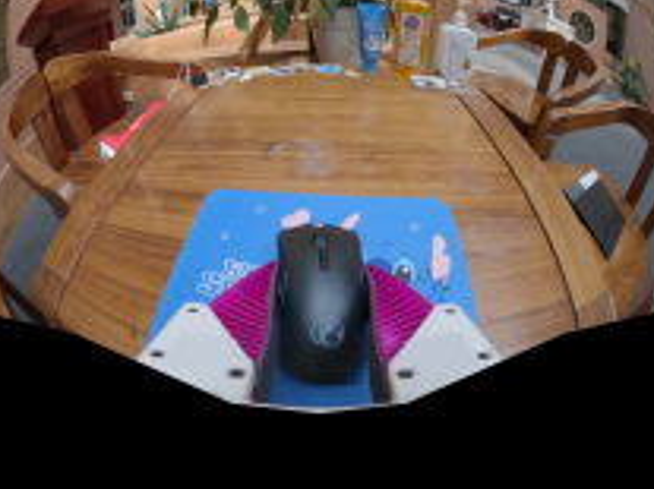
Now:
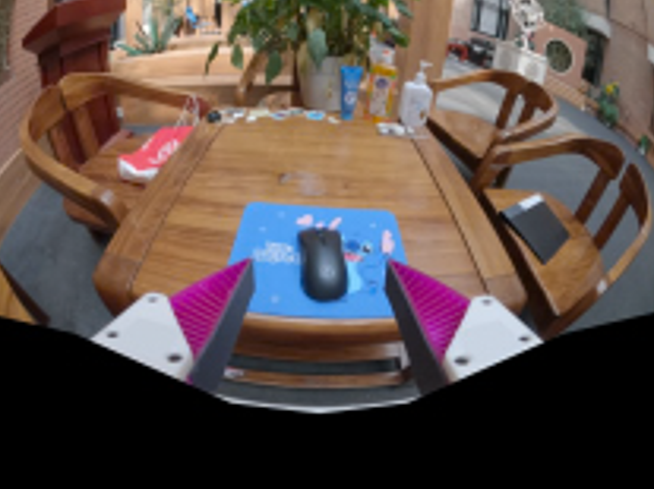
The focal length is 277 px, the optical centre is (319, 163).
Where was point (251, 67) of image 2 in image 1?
[257, 29]
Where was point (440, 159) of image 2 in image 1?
[497, 119]
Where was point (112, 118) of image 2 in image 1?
[118, 102]
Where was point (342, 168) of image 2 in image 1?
[364, 133]
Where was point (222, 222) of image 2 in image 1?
[170, 222]
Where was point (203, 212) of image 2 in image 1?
[150, 207]
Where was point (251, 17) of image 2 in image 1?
out of view
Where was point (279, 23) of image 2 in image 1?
out of view
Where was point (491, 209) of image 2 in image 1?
hidden
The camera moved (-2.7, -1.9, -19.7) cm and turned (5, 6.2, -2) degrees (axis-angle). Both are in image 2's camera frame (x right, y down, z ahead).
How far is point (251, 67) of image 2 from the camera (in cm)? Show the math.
In image 1: (257, 29)
Lens distortion: too large to triangulate
Depth ≈ 125.9 cm
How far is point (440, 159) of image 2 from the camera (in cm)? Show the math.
In image 1: (497, 119)
Lens distortion: too large to triangulate
Depth ≈ 65.9 cm
